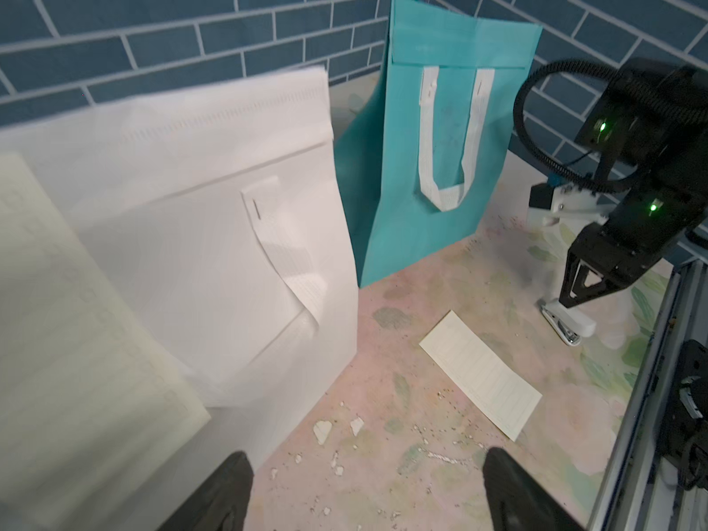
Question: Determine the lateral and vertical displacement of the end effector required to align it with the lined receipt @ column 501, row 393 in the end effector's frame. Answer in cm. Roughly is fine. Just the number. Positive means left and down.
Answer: [-16, 18]

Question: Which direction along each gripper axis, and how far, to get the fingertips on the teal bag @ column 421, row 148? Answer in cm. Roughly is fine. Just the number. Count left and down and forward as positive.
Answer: [-5, -7, 26]

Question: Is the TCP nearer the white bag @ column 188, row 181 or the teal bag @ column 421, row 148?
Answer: white bag

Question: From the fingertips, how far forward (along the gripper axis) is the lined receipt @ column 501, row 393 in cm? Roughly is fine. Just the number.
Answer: 20

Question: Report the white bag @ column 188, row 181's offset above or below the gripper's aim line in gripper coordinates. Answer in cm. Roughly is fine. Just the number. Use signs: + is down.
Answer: -7

